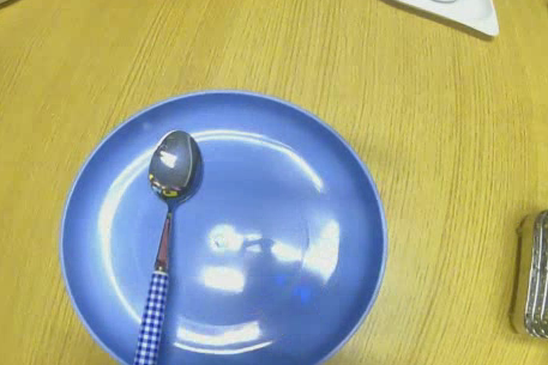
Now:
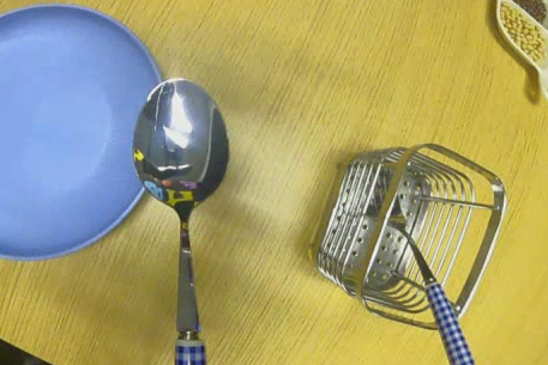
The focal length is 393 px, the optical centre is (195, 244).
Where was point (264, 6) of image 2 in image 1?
[411, 80]
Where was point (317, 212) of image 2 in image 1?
[508, 277]
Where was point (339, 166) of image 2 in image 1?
[520, 229]
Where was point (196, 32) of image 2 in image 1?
[363, 114]
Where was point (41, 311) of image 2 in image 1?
out of view
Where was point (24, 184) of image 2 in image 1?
[221, 297]
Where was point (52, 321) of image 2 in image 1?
out of view
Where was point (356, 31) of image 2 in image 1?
[489, 94]
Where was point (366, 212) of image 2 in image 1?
out of view
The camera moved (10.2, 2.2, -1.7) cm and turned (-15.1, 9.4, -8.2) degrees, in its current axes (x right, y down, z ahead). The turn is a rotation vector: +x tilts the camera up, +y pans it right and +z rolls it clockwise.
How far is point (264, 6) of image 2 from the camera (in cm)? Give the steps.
Match in image 1: (411, 80)
Lens distortion: too large to triangulate
Depth ≈ 25.3 cm
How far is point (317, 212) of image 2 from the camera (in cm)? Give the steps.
Match in image 1: (508, 277)
Lens distortion: too large to triangulate
Depth ≈ 27.8 cm
